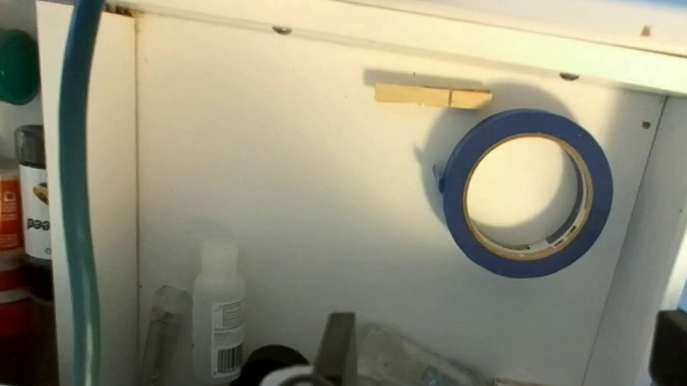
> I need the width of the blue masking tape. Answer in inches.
4.1
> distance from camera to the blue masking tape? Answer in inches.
14.2
